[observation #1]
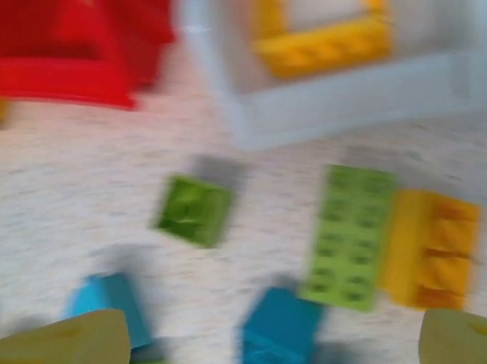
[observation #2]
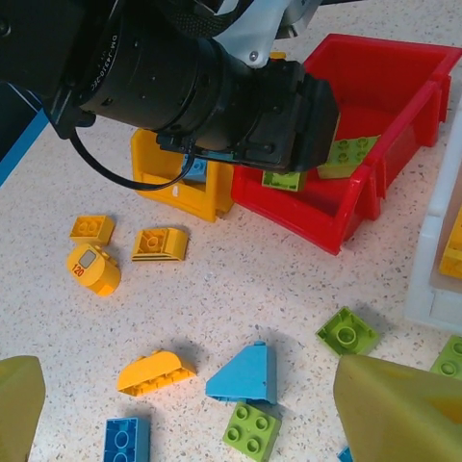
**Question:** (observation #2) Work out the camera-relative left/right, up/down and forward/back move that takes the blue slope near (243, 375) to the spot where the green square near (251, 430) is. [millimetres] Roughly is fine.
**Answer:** right: 4 millimetres, down: 37 millimetres, back: 10 millimetres

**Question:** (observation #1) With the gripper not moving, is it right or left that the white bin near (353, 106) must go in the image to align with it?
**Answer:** left

